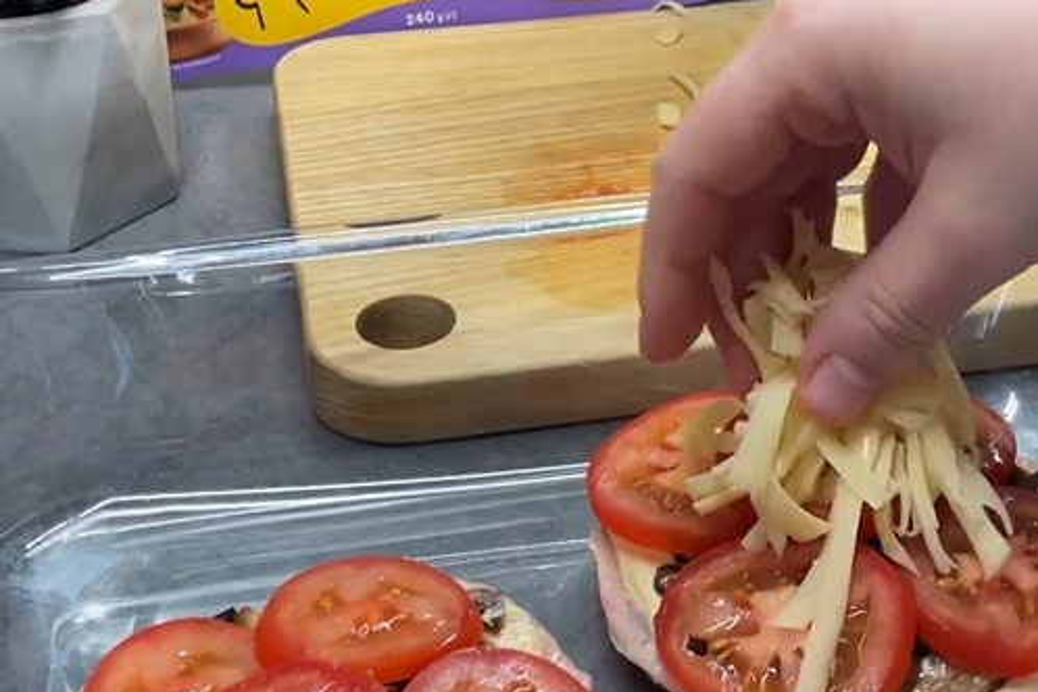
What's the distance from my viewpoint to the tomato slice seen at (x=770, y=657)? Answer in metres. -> approximately 0.636 metres
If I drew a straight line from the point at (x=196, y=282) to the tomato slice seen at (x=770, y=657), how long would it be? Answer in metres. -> approximately 0.211 metres
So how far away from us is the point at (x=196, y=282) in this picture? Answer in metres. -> approximately 0.736 metres
